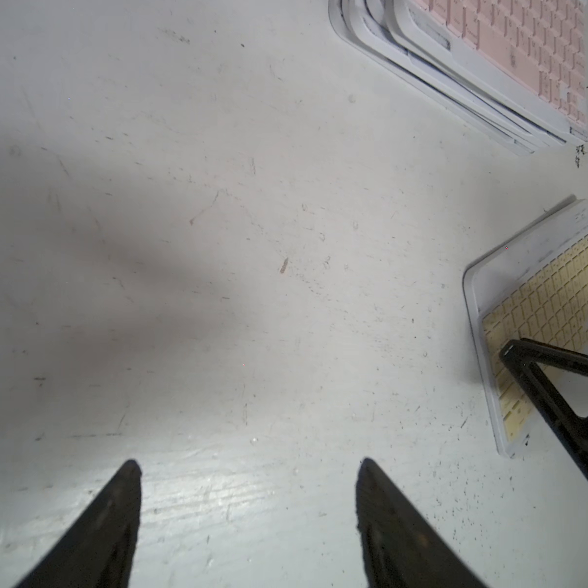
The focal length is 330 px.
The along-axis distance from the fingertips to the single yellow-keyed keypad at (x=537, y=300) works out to 0.198 meters.
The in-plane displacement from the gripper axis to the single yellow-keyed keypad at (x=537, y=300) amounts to 0.263 meters to the right and 0.055 meters down.
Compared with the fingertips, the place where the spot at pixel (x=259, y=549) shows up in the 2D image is lower.
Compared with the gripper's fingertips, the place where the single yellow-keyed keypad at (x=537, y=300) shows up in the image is higher.
